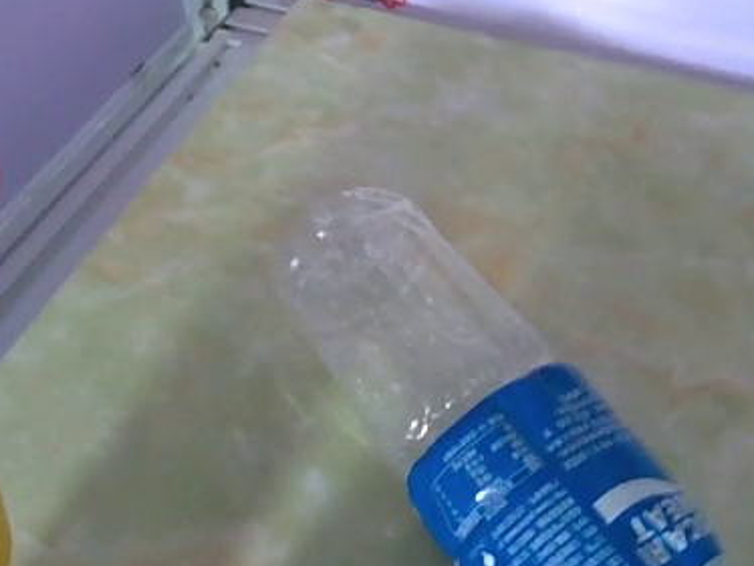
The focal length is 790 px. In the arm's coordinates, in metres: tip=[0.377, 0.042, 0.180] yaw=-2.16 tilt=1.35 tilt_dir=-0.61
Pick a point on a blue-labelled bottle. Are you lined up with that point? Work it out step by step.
Blue-labelled bottle: pixel (591, 558)
Spot straight below the gripper: below the picture
Error right in the picture ≈ 0.056 m
Error up in the picture ≈ 0.040 m
Picture right, in the arm's axes = (cos(yaw), sin(yaw)) = (cos(-2.16), sin(-2.16)) = (-0.556, -0.831)
Picture up, in the arm's axes = (-sin(yaw), cos(yaw)) = (0.831, -0.556)
Move = error right × picture right + error up × picture up = 0.056 × (-0.556, -0.831) + 0.040 × (0.831, -0.556) = (0.002, -0.069) m
Target = tip + move = (0.377, 0.042) + (0.002, -0.069) = (0.379, -0.027) m
Length of the move = √(0.002² + (-0.069)²) = 0.069 m
Lined up (within 0.02 m)? 0.069 ≥ 0.02, so no
